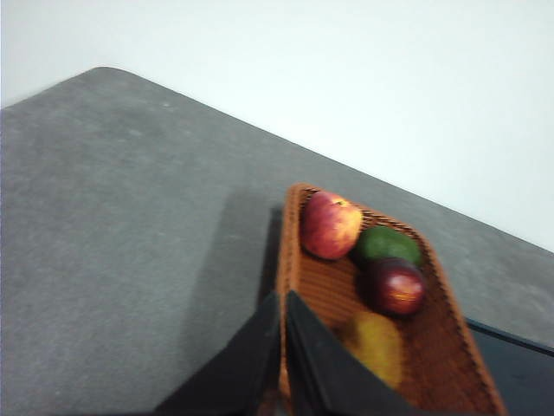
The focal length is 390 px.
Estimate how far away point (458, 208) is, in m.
0.845
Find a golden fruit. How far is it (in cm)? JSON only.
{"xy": [374, 346], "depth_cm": 30.9}
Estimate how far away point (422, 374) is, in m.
0.367
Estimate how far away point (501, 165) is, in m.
0.791
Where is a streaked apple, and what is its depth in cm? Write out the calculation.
Position in the image: (331, 225)
Edges: (315, 255), (342, 197)
Size in the image = √((342 - 315)² + (255 - 197)²) = 64 px
Physical size ≈ 7.4 cm
Depth = focal length × physical size / size in the image = 390 × 7.4 / 64 = 45.1 cm
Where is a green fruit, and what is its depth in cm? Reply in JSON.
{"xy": [389, 245], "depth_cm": 45.3}
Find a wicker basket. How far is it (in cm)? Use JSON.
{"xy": [290, 261], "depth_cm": 35.0}
